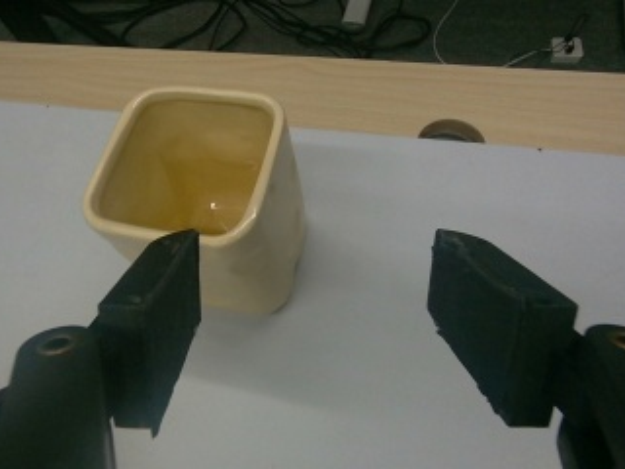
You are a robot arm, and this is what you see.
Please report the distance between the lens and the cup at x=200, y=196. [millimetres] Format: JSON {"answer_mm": 266}
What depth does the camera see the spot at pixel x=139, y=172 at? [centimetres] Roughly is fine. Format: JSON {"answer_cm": 21}
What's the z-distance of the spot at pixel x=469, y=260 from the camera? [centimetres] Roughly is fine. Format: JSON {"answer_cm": 9}
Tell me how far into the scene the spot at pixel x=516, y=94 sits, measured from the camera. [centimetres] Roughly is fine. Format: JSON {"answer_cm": 33}
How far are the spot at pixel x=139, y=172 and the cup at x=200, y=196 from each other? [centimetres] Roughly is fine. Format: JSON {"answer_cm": 6}
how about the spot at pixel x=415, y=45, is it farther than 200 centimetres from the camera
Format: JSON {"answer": false}
